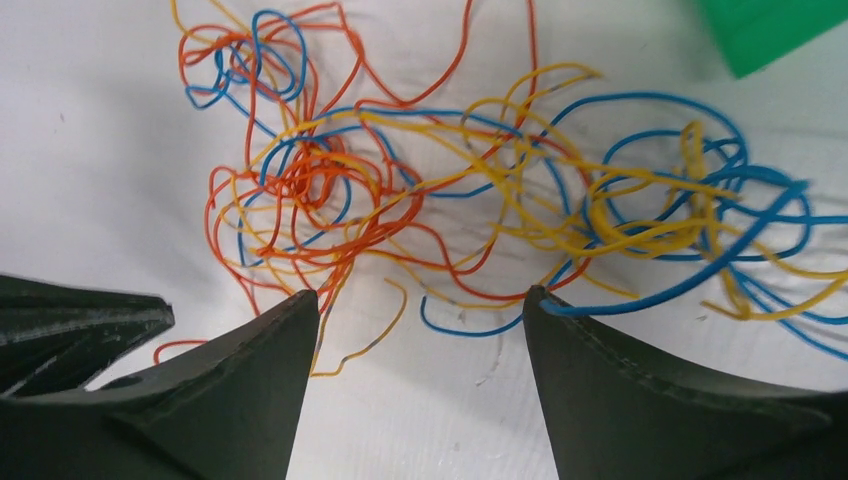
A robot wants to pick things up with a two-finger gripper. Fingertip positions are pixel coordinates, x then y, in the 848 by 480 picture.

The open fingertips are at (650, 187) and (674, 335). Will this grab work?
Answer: Yes

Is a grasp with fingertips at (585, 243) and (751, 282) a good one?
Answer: No

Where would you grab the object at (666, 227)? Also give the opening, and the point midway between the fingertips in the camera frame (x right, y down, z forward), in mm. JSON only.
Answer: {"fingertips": [[637, 187], [689, 325]], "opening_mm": 49, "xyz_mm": [82, 6, 141]}

